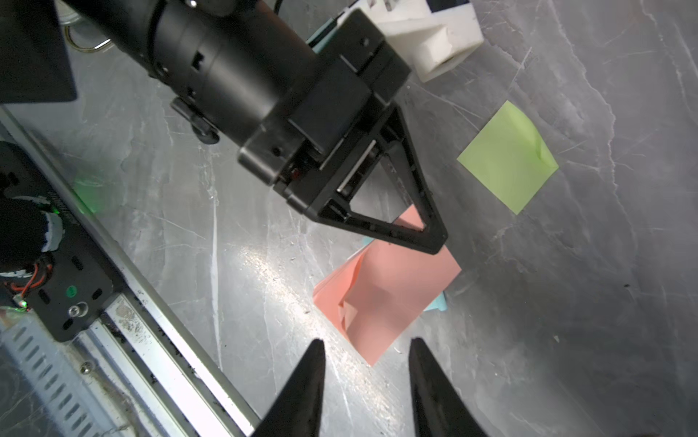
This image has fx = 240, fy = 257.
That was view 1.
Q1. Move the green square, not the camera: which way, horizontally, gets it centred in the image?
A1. left

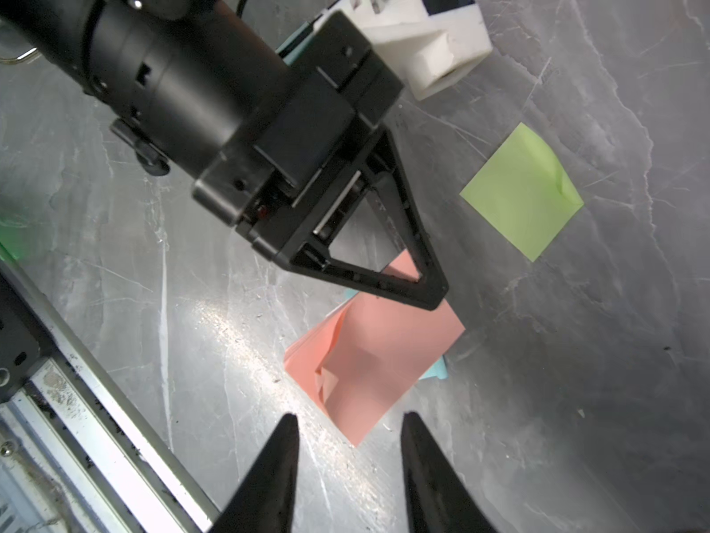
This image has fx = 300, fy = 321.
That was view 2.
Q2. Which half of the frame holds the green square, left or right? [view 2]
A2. right

